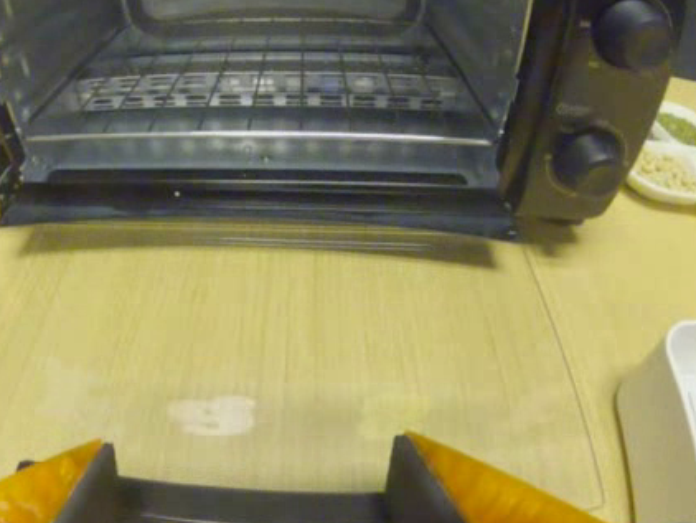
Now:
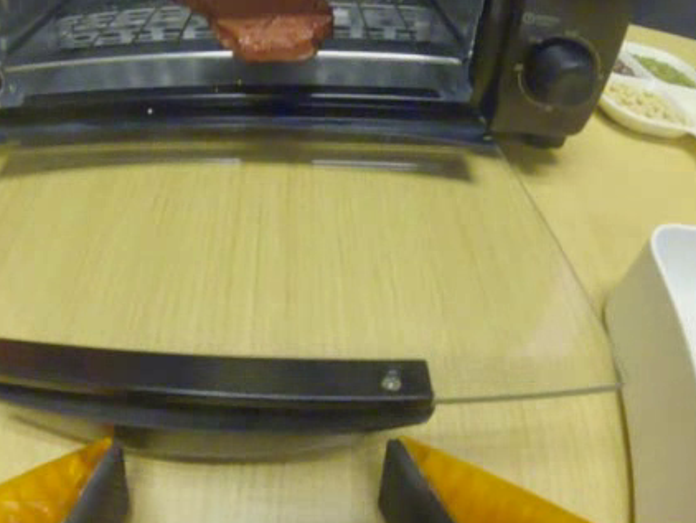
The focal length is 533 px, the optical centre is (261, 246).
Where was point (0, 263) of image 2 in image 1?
[30, 346]
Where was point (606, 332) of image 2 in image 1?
[616, 418]
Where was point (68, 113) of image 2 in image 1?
[93, 191]
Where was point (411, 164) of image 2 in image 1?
[436, 249]
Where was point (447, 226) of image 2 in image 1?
[470, 317]
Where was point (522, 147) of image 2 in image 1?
[544, 228]
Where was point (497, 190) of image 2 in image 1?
[519, 277]
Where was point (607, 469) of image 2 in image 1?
out of view
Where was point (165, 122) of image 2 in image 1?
[193, 205]
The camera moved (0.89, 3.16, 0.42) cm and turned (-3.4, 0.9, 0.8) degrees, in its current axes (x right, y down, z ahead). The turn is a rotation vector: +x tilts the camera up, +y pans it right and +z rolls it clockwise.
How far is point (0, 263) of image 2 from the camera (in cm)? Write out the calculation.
In image 1: (30, 346)
Lens distortion: too large to triangulate
Estimated depth ≈ 21.6 cm
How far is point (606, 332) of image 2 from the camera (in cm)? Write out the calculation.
In image 1: (616, 418)
Lens distortion: too large to triangulate
Estimated depth ≈ 17.6 cm
